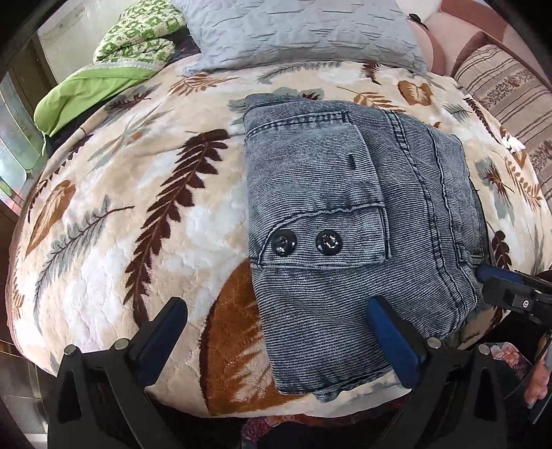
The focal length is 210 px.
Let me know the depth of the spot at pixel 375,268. 10.8 centimetres
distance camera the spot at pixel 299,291 10.8 centimetres
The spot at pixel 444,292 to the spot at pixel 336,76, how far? 41.8 centimetres
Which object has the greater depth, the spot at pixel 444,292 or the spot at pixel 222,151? The spot at pixel 222,151
